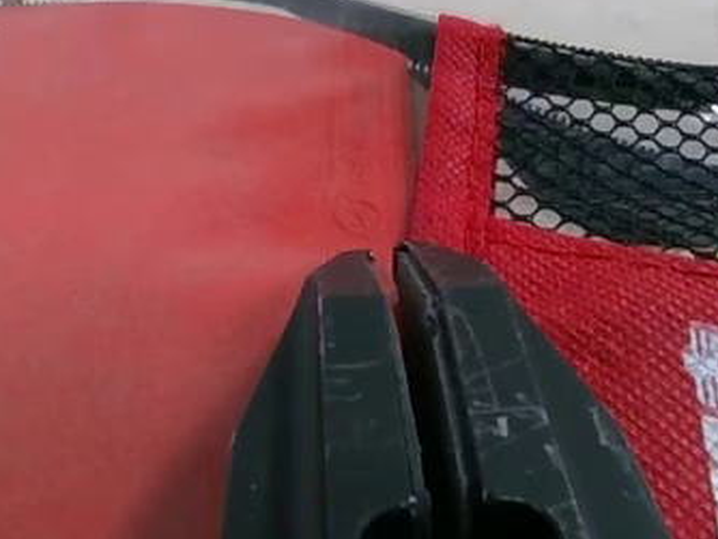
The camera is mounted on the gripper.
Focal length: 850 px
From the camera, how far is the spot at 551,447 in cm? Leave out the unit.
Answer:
6.6
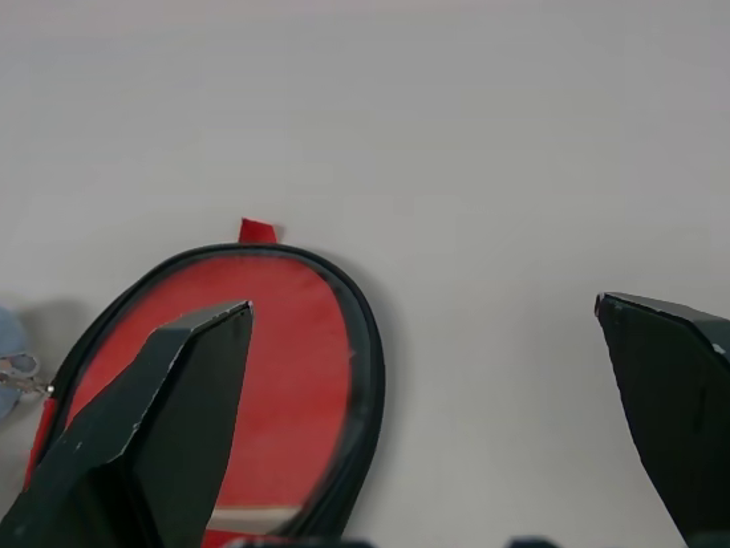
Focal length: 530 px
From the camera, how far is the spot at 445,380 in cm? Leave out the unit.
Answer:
23.0
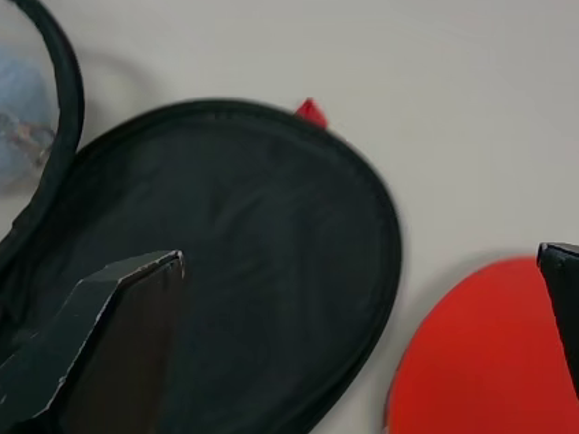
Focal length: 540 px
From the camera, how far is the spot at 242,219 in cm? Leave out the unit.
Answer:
26.8
